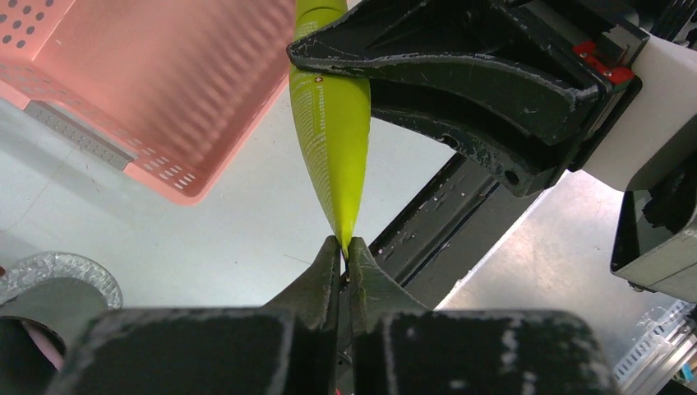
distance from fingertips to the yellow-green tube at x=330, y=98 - 6.1 cm
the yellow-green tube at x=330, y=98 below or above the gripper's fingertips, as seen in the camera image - above
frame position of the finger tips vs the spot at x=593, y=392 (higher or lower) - higher
